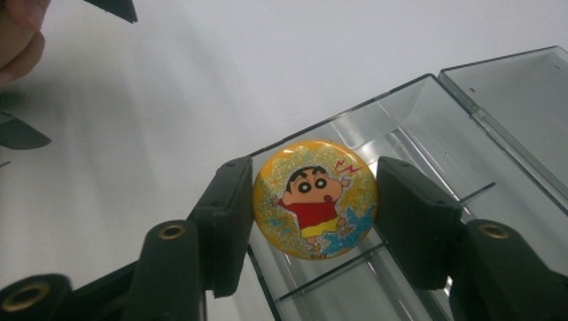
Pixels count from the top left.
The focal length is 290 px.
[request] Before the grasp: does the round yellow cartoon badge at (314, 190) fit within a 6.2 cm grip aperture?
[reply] yes
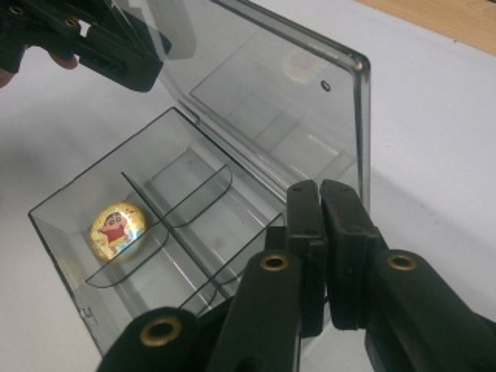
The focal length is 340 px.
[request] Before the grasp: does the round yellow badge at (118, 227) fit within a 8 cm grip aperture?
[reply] yes
